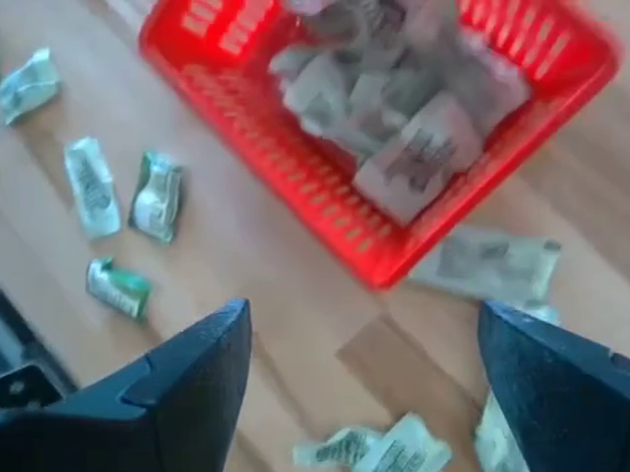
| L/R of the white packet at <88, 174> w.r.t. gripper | Left. |
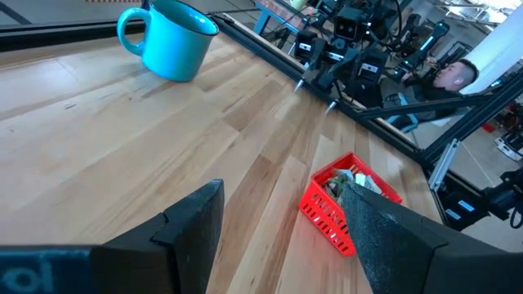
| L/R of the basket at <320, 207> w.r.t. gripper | Right. |
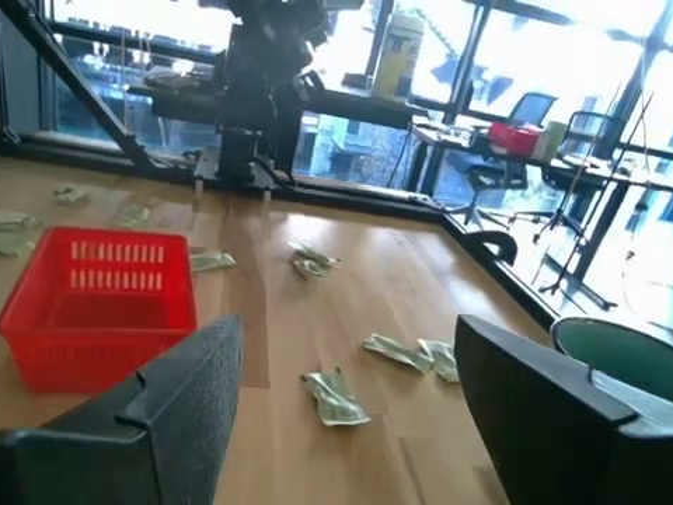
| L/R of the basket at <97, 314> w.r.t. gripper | Left. |
